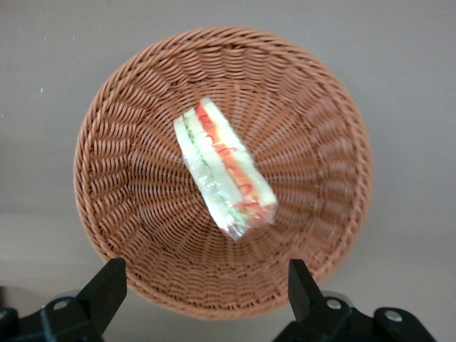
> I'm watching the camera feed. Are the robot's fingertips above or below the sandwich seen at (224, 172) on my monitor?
Below.
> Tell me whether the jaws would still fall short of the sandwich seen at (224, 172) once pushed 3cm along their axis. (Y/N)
Y.
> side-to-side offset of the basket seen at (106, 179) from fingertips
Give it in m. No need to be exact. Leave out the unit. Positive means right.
-0.12
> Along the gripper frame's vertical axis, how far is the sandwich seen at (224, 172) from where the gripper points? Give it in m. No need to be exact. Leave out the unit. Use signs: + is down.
-0.05
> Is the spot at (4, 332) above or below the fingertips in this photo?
Below.
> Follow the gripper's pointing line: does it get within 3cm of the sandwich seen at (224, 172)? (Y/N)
N.
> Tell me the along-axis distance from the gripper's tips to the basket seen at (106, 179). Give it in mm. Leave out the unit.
138
